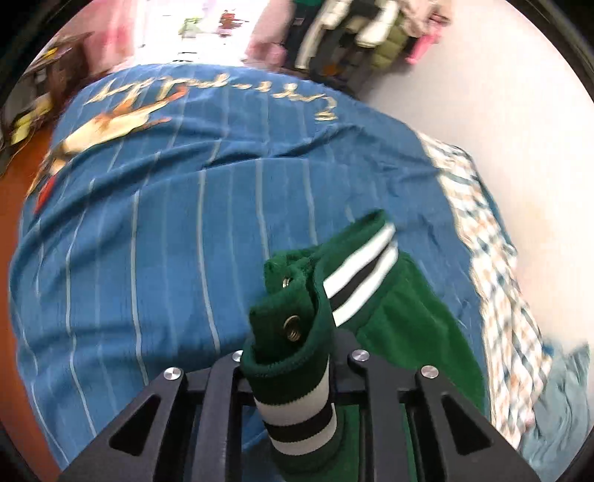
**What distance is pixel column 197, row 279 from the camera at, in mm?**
The z-distance from the camera to pixel column 197, row 279 is 187 millimeters.

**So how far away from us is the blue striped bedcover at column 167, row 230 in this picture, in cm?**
The estimated depth of the blue striped bedcover at column 167, row 230 from the camera is 18.7 centimeters.

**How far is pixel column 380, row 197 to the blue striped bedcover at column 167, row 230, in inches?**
The segment joining pixel column 380, row 197 and the blue striped bedcover at column 167, row 230 has a length of 12.9 inches.

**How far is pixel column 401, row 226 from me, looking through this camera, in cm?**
Seen from the camera, pixel column 401, row 226 lies at a depth of 36.7 centimeters.

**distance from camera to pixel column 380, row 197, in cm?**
Measured from the camera, pixel column 380, row 197 is 36.6 centimeters away.

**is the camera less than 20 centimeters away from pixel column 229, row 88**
no

